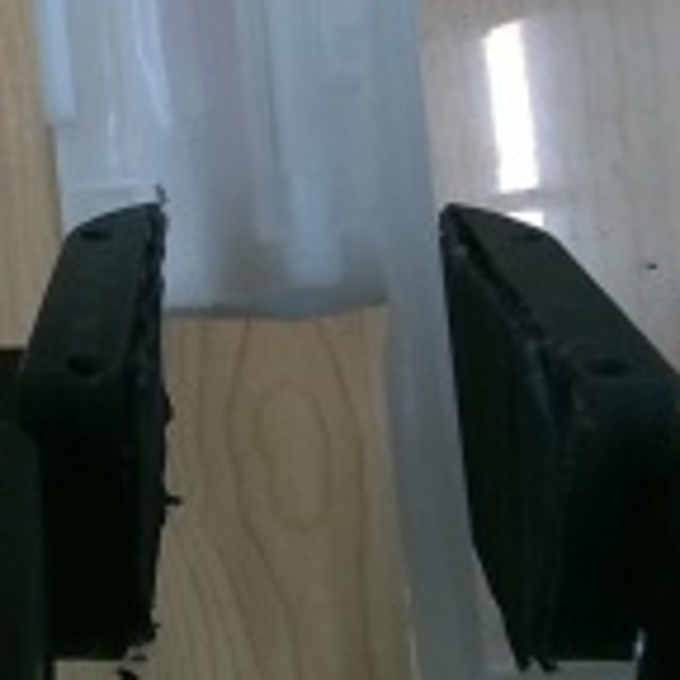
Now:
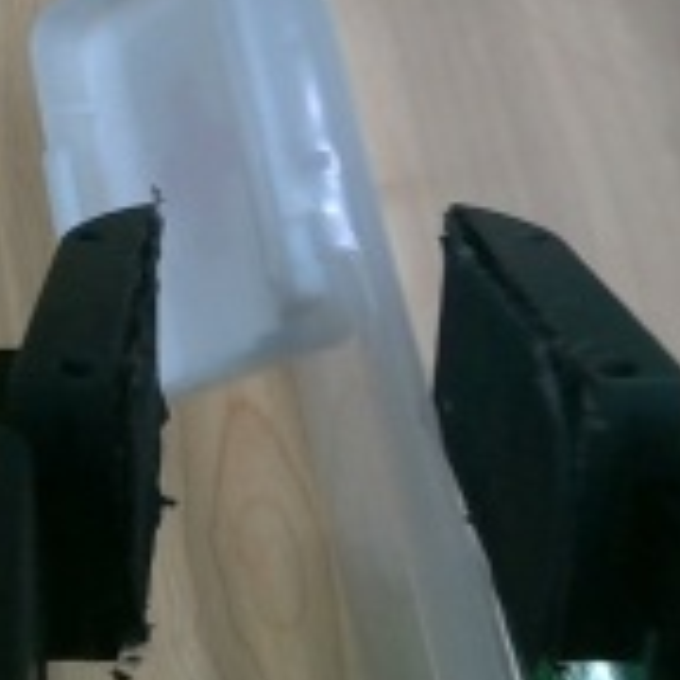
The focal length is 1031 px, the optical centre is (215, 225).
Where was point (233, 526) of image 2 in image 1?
[254, 410]
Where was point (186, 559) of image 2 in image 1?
[196, 441]
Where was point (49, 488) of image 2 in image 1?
on the gripper
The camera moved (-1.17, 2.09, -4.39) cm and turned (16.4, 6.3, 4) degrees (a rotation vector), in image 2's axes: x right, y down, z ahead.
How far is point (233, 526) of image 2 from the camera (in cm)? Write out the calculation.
In image 1: (254, 410)
Lens distortion: small
With the camera's turn undone = (254, 410) rotated by (-16.4, -6.3, -4) degrees = (163, 742)
Shift in y = 742 - 526 = 216 px
Pixels from centre = 742 - 225 = 517 px
Depth = (focal length * move down - pixels from centre * move ahead) / shift = (1031 * 2.09 - 517 * (-4.39)) / 216 = (2154.79 - (-2269.63)) / 216 = 4424.42 / 216 = 20.5 cm
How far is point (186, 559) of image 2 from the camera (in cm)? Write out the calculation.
In image 1: (196, 441)
Lens distortion: small
With the camera's turn undone = (196, 441) rotated by (-16.4, -6.3, -4) degrees = (101, 787)
Shift in y = 787 - 559 = 228 px
Pixels from centre = 787 - 225 = 562 px
Depth = (focal length * move down - pixels from centre * move ahead) / shift = (1031 * 2.09 - 562 * (-4.39)) / 228 = (2154.79 - (-2467.18)) / 228 = 4621.97 / 228 = 20.3 cm
